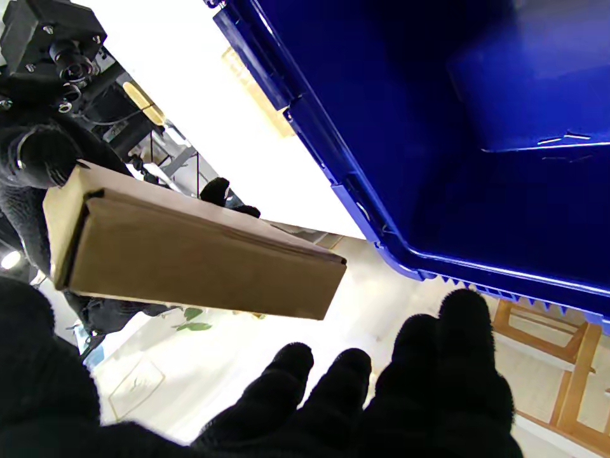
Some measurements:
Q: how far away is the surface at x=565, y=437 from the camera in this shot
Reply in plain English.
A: Somewhere near 45 cm.
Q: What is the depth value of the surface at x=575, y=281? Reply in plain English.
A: I'd say 21 cm.
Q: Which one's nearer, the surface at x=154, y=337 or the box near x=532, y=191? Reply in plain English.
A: That would be the box near x=532, y=191.
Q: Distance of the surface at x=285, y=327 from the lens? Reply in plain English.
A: The depth is 73 cm.
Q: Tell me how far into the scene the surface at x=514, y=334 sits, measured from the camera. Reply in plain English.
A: Roughly 59 cm.
